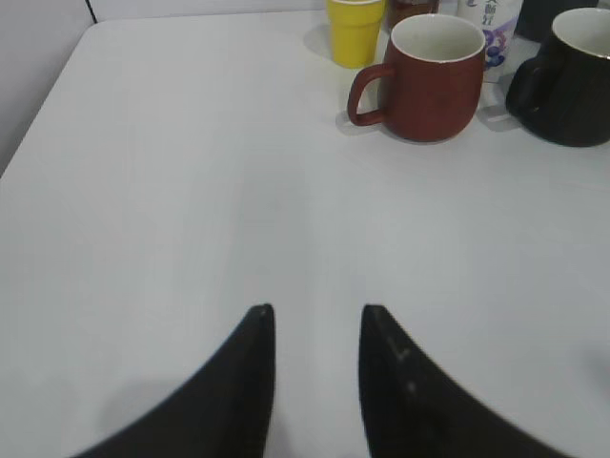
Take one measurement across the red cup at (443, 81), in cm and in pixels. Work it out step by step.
Physical span ≈ 8.9 cm
Endpoints: (380, 63), (481, 92)
Span in the image = √((481 - 380)² + (92 - 63)²) = 105 px
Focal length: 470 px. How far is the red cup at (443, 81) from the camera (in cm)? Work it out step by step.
Depth = focal length × physical span / span in the image = 470 × 8.9 / 105 = 39.8 cm
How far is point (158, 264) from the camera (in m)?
0.348
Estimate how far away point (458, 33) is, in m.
0.412
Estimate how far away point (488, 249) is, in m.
0.344
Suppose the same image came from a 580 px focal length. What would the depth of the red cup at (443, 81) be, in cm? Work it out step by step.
Depth = focal length × physical span / span in the image = 580 × 8.9 / 105 = 49.2 cm
